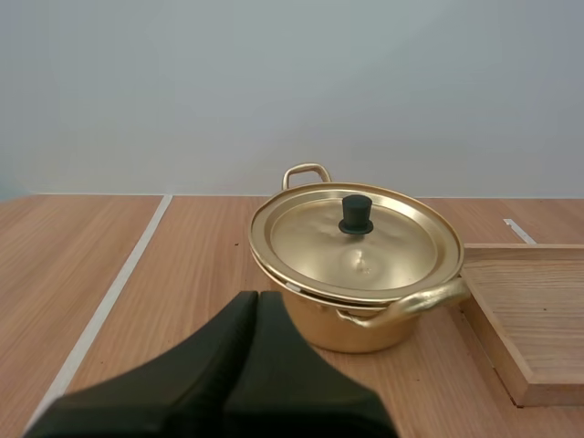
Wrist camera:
- For this photo, is the spot at (143,174) or the spot at (62,255) closer to the camera?
- The spot at (62,255)
- How far is the spot at (423,323) from me, looking through this camera in millimeters?
- 301 mm
- what is distance between the spot at (470,76) and the spot at (423,323)
In millimeters, please.
- 302 mm
- What's the distance from my viewpoint to the spot at (470,76) in millimeters?
- 419 mm
